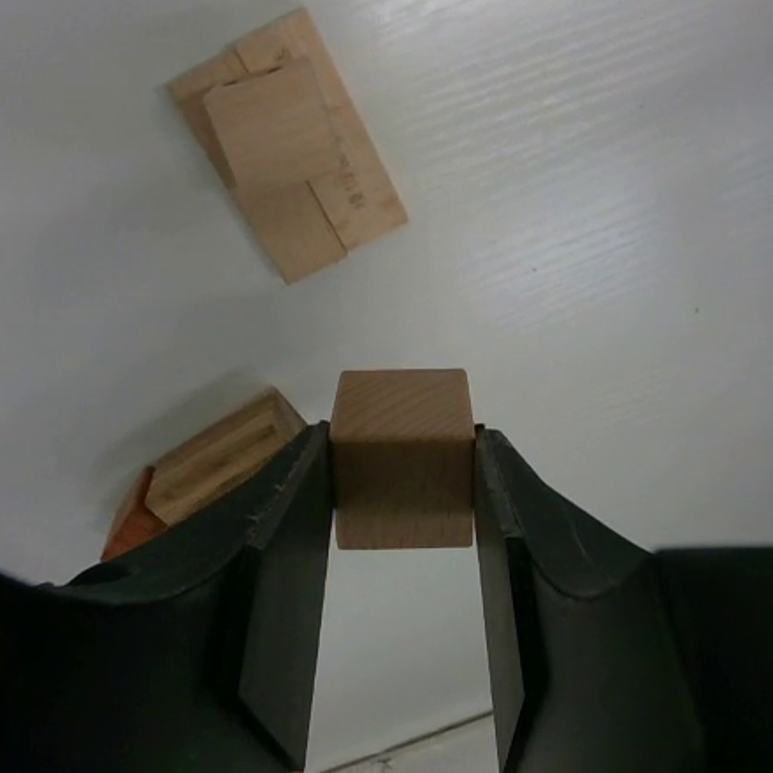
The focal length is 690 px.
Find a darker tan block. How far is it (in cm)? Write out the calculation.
Location: (401, 431)
Edges: (402, 371), (402, 547)
Size in pixels = 547 − 371 = 176 px
Real size ≈ 3.8 cm
Distance from the camera = focal length × real size / size in pixels = 690 × 3.8 / 176 = 14.9 cm
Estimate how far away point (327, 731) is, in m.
0.375
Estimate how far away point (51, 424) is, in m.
0.270
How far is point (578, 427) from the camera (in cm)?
31.1
